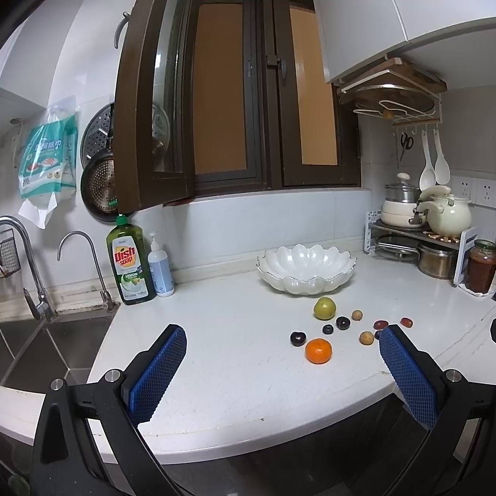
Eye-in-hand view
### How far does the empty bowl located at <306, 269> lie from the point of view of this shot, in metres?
approx. 0.74 m

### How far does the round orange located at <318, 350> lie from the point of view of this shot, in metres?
approx. 0.35 m

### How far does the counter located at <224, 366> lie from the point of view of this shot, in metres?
approx. 0.36 m

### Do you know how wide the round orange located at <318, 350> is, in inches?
approx. 2 in

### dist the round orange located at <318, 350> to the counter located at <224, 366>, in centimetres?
approx. 16 cm

